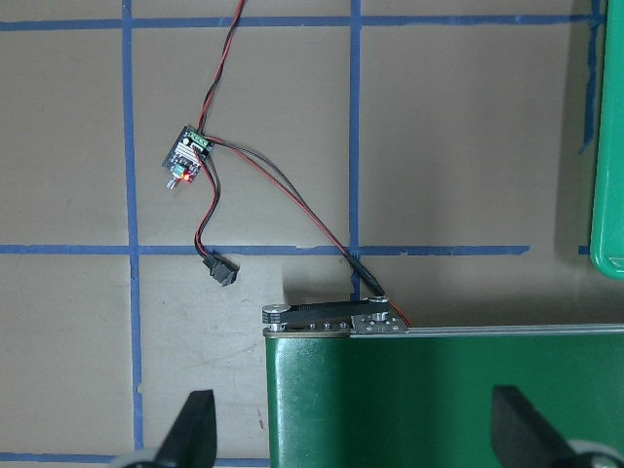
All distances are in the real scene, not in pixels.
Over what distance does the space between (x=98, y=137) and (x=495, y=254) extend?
44.2 centimetres

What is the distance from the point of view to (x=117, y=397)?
50.5cm

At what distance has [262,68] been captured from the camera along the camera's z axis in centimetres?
47.4

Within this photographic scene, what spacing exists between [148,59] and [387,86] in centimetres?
25.3

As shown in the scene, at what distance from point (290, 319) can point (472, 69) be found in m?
0.316

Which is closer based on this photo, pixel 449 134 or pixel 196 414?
pixel 196 414

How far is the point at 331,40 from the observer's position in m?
0.470

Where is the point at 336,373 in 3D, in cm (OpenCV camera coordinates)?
(2.1, 12.8, 42.0)

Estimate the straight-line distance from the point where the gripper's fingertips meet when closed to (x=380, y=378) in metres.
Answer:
0.274

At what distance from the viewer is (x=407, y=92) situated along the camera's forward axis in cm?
47.2

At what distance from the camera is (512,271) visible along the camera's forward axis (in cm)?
48.3

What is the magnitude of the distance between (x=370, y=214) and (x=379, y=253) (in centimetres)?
4.4

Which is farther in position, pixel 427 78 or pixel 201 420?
pixel 427 78

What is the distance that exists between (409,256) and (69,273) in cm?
37.0

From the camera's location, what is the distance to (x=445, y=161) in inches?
18.76

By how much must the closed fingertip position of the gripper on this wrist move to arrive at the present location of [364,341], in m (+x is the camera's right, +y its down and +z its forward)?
(0.033, 0.040, 0.258)

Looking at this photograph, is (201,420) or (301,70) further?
(301,70)

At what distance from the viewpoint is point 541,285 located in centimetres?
48.3

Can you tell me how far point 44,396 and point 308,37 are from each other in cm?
49.0

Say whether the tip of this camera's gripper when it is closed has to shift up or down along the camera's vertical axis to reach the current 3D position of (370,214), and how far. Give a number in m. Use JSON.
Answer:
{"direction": "up", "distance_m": 0.080}

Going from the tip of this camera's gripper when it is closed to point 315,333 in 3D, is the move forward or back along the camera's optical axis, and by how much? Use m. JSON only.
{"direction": "forward", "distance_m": 0.259}

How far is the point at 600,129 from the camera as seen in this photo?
1.480ft

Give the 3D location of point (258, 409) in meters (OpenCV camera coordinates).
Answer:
(-0.062, 0.193, 0.502)

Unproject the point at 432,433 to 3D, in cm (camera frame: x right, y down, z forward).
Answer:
(11.0, 18.4, 42.1)

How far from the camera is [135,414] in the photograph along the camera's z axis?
506 mm
